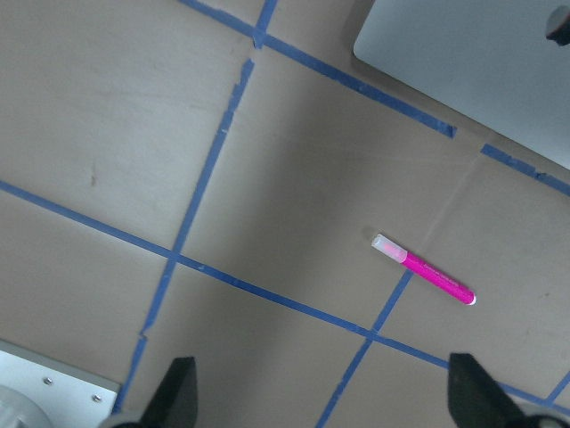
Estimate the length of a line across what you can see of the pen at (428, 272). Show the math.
True span ≈ 13.5 cm
Endpoints: (374, 238), (475, 302)
Span in the image = √((475 - 374)² + (302 - 238)²) = 120 px
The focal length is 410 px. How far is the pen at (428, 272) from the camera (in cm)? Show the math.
Distance from the camera = focal length · true span / span in the image = 410 · 13.5 / 120 = 46.1 cm
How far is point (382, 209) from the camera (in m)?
0.43
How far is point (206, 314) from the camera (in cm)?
47.3
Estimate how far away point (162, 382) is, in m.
0.13
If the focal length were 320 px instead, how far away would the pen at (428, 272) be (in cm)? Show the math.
Distance from the camera = focal length · true span / span in the image = 320 · 13.5 / 120 = 36.0 cm
